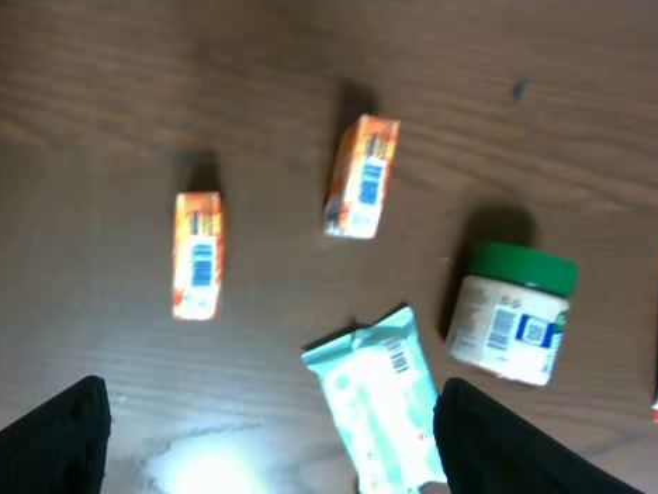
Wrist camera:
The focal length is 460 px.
L/R offset to the packet @ (370, 366)	2.8 inches to the right
distance, fingertips to the green-lidded jar	9.6 inches
